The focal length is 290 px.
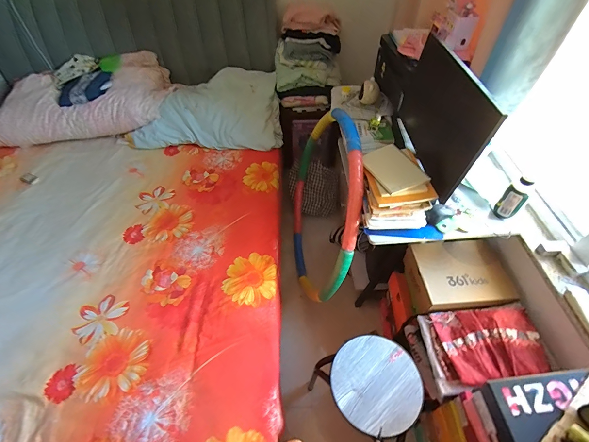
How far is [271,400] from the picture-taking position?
0.877 m

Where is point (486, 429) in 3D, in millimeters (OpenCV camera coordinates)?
(443, 479, 671)

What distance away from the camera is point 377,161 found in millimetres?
1019

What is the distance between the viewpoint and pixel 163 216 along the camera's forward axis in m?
1.418

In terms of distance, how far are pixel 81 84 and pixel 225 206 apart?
4.047ft

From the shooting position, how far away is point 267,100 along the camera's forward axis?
1769mm

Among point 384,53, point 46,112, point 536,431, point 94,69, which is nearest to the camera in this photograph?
point 536,431

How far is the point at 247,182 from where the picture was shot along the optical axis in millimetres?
1519

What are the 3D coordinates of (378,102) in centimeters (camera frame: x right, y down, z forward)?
(42.6, -60.3, 148.3)

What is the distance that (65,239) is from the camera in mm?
1306

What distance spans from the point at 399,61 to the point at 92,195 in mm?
1600

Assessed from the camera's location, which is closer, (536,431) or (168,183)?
(536,431)

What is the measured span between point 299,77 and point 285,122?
290 mm

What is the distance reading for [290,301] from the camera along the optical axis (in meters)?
1.654

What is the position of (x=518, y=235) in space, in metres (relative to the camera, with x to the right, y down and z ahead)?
(0.755, 0.050, 0.983)

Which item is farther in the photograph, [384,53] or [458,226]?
[384,53]

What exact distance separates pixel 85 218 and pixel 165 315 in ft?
2.308

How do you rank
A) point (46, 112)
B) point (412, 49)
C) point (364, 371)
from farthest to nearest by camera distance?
1. point (46, 112)
2. point (412, 49)
3. point (364, 371)

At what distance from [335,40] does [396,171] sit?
1.289m

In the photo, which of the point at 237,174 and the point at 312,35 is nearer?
the point at 237,174

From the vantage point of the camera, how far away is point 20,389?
2.935 feet

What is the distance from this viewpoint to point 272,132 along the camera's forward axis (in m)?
1.717

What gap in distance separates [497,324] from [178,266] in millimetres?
1159
